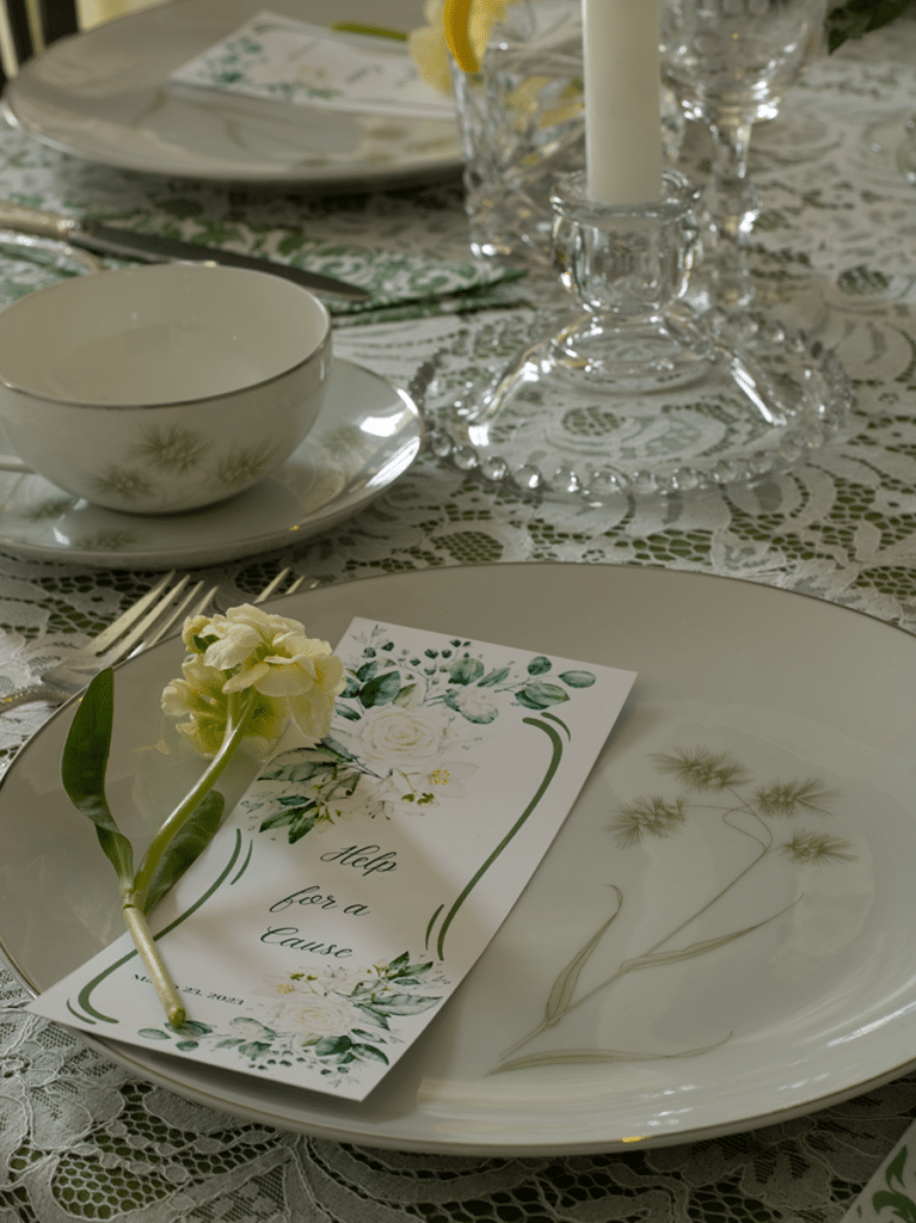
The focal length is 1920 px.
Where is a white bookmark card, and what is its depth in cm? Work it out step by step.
Position in the image: (362, 864)
Edges: (161, 1050), (588, 663)
Span in the image = √((588 - 161)² + (1050 - 663)²) = 576 px
True span ≈ 13.9 cm
Distance from the camera = focal length · true span / span in the image = 1920 · 13.9 / 576 = 46.3 cm
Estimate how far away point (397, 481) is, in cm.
63.5
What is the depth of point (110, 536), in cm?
61.0
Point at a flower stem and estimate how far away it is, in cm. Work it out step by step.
Position in the image: (195, 796)
Edges: (134, 893), (253, 700)
Span in the image = √((253 - 134)² + (893 - 700)²) = 227 px
True span ≈ 5.5 cm
Distance from the camera = focal length · true span / span in the image = 1920 · 5.5 / 227 = 46.5 cm
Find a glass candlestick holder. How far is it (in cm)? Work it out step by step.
Position in the image: (637, 372)
Edges: (430, 387), (837, 368)
Span in the image = √((837 - 430)² + (387 - 368)²) = 407 px
True span ≈ 14.3 cm
Distance from the camera = focal length · true span / span in the image = 1920 · 14.3 / 407 = 67.5 cm
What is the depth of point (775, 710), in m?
0.500
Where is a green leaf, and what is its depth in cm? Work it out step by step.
Position in the image: (94, 769)
Edges: (90, 683), (118, 882)
Span in the image = √((118 - 90)² + (882 - 683)²) = 201 px
True span ≈ 4.9 cm
Distance from the camera = focal length · true span / span in the image = 1920 · 4.9 / 201 = 46.8 cm
